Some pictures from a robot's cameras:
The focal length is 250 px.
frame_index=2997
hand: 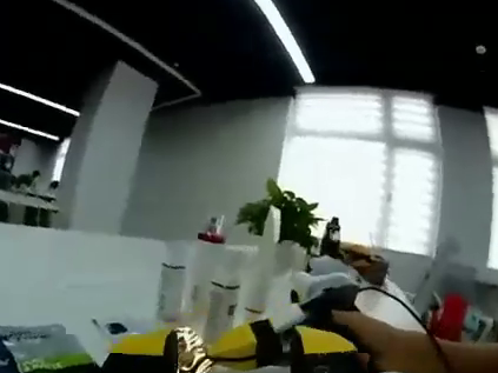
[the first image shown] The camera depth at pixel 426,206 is 1.90 m.
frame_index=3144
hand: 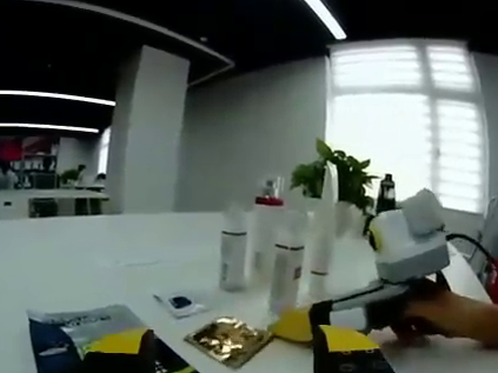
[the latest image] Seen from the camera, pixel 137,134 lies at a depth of 2.48 m.
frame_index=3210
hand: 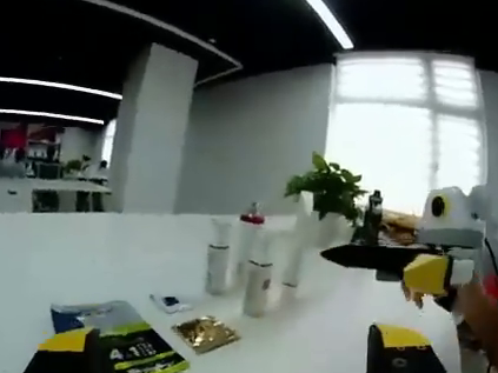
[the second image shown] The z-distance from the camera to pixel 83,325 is 0.17 m.
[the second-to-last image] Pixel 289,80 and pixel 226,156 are 1.27 m apart.
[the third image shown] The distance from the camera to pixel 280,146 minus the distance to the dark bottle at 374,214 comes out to 1.99 m.
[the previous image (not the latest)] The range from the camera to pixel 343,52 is 2.34 m.
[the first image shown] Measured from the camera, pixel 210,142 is 3.11 m away.
